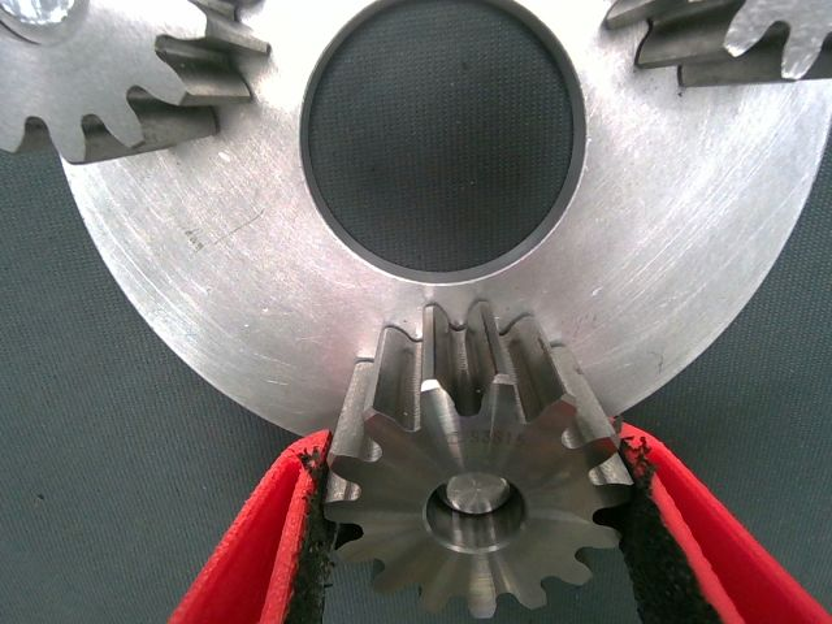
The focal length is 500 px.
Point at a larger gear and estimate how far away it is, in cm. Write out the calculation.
Location: (475, 501)
Endpoints: (335, 432), (627, 492)
Apparent span = √((627 − 335)² + (492 − 432)²) = 298 px
Actual span ≈ 4.7 cm
Depth = focal length × actual span / apparent span = 500 × 4.7 / 298 = 7.9 cm
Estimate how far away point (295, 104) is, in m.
0.085
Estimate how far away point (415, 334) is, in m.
0.101
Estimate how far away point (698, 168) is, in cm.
8.8
